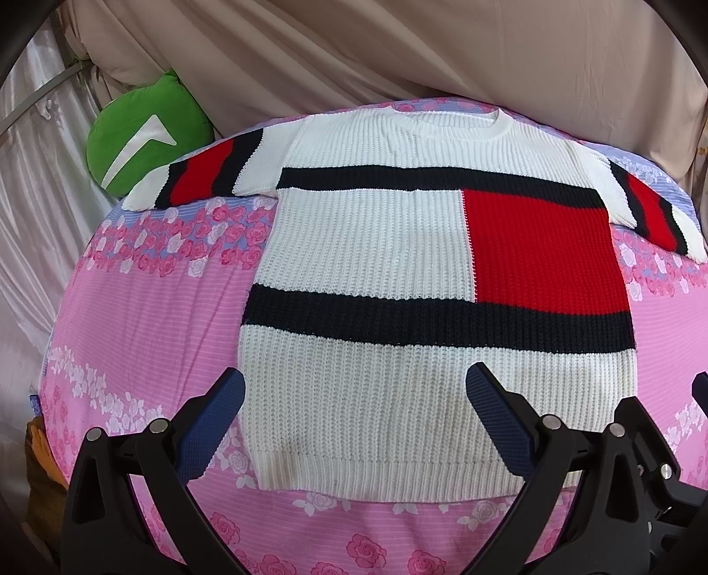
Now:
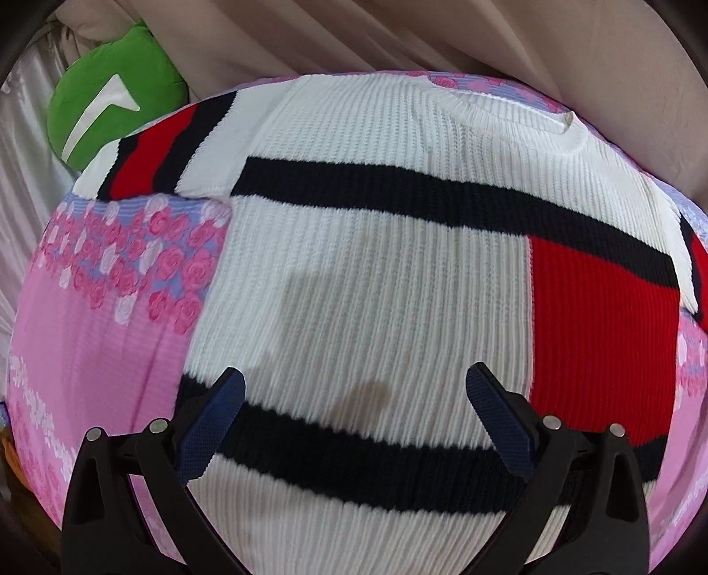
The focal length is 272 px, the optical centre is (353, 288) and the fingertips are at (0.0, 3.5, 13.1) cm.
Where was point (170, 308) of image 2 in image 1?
[239, 256]
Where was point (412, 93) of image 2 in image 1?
[380, 120]
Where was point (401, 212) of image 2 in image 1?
[379, 187]
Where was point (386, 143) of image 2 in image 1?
[368, 152]
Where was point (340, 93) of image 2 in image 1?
[335, 126]
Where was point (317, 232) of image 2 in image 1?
[333, 203]
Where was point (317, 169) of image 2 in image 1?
[328, 171]
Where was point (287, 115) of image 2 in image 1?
[304, 143]
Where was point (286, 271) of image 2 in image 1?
[317, 223]
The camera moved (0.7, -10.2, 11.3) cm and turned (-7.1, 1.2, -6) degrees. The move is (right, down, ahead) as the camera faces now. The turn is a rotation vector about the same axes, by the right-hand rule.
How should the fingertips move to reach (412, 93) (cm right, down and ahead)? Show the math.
Match in image 1: (380, 120)
Lens distortion: too large to triangulate
Depth by eye: about 21.9 cm
Right of the camera: about 6.0 cm
Down from the camera: about -19.7 cm
Offset = (right, down, depth) - fingertips = (6.0, -19.7, 21.9) - (0.0, 3.5, 13.1) = (6.0, -23.2, 8.8) cm
If I closed now, would that point be between the fingertips? no
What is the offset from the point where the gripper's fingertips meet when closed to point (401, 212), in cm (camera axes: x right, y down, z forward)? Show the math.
Match in image 1: (379, 187)
Lens distortion: small
Without the rotation = (379, 187) rotated by (7.1, -1.2, 6) degrees = (387, 150)
Shift in y = 150 - 212 = -62 px
Pixels from centre = 150 - 288 = -138 px
Depth = (focal length * move down - pixels from centre * move ahead) / shift = (272 * (-10.2) - (-138) * 11.3) / (-62) = (-2774.4 - (-1559.4)) / (-62) = -1215 / (-62) = 19.6 cm
Right of the camera: about 3.6 cm
Down from the camera: about -5.6 cm
Offset = (right, down, depth) - fingertips = (3.6, -5.6, 19.6) - (0.0, 3.5, 13.1) = (3.6, -9.1, 6.5) cm
If I closed now, would that point be between the fingertips? no
